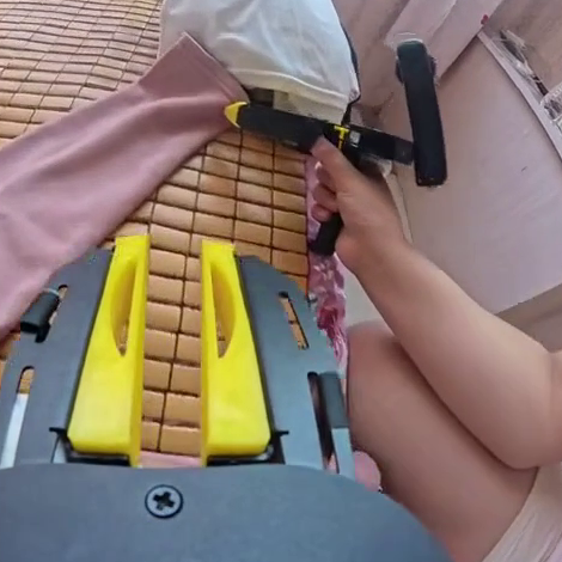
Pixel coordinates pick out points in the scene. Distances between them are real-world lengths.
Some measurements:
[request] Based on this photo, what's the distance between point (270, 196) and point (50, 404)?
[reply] about 322 millimetres
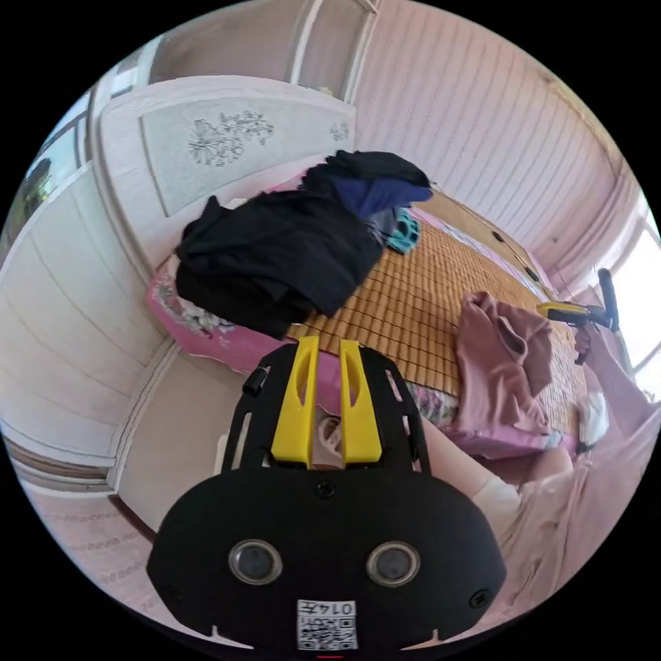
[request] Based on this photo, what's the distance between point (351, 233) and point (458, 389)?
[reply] about 454 millimetres
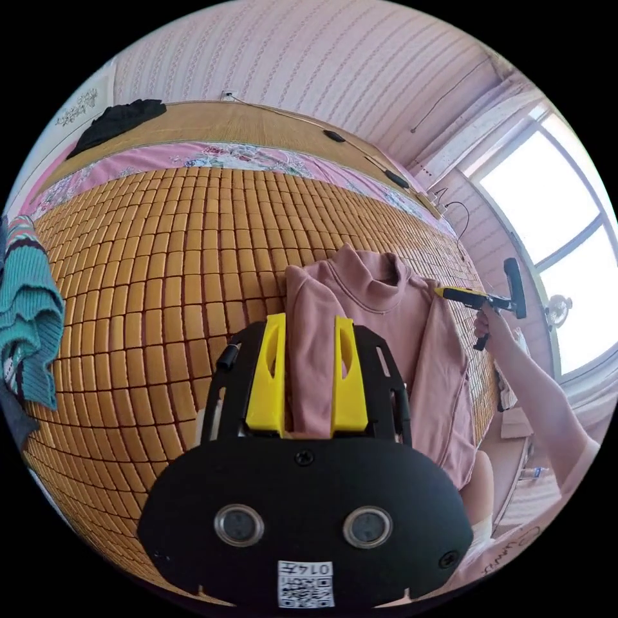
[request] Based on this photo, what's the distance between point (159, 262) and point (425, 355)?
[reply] about 500 millimetres
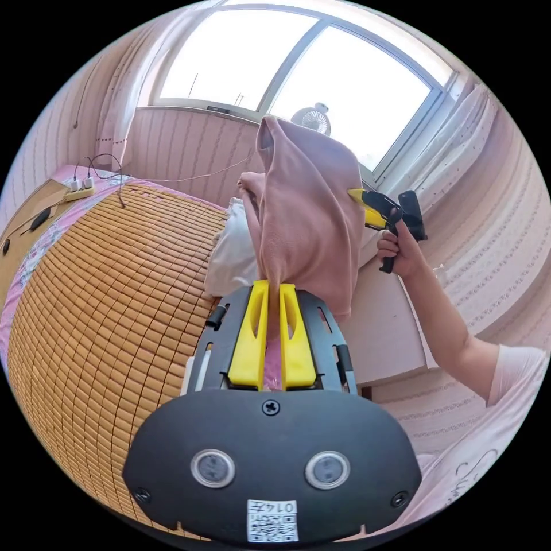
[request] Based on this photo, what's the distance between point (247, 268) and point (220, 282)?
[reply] about 66 millimetres
